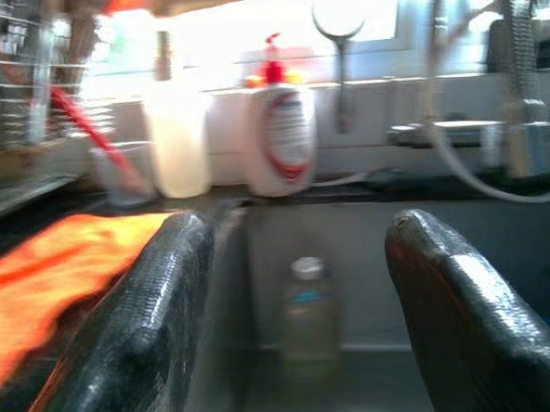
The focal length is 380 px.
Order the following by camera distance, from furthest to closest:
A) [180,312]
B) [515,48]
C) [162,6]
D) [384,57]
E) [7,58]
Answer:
[384,57], [162,6], [7,58], [515,48], [180,312]

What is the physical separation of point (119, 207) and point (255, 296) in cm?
20.3

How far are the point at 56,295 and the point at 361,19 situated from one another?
16.94 inches

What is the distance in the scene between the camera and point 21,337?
217 millimetres

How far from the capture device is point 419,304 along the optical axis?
0.266ft

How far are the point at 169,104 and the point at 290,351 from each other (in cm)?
33.8

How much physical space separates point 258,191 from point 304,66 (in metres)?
0.188

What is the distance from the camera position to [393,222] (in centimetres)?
9.6

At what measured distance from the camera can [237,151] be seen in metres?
0.504

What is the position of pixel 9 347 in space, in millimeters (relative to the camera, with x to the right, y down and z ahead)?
(-149, 80, 208)

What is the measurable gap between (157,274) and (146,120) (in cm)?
46.7

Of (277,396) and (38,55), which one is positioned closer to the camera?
(38,55)

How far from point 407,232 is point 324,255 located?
1.276ft

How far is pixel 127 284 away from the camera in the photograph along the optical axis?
6.6 centimetres

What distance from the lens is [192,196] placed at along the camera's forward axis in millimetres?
494

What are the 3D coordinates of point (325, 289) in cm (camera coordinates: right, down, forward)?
(6.0, 9.9, 44.8)

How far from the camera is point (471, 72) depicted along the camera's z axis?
0.453 meters

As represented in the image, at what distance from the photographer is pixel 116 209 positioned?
0.462m

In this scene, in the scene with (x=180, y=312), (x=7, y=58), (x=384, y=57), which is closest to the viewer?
(x=180, y=312)

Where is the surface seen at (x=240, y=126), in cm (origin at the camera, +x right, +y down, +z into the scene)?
(-4.3, -9.6, 45.7)

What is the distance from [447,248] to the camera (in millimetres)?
73

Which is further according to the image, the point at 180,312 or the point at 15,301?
the point at 15,301

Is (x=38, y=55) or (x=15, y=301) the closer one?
(x=15, y=301)
